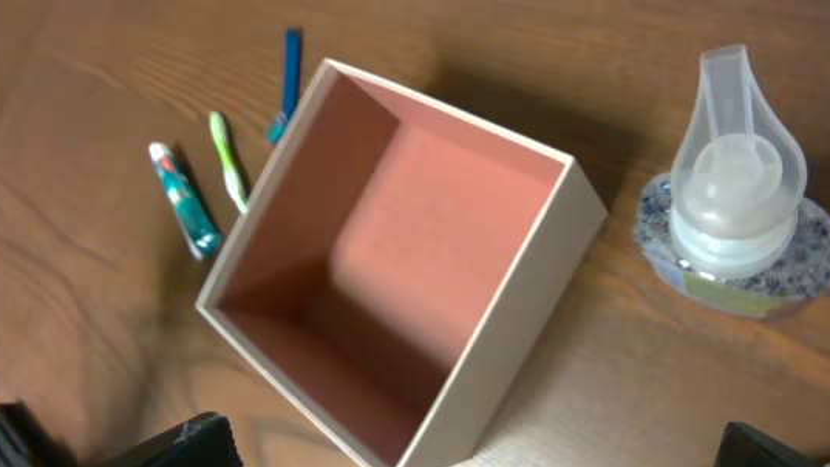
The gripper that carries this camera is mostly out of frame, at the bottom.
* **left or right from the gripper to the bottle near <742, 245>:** right
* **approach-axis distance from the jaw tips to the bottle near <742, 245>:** 8.8cm
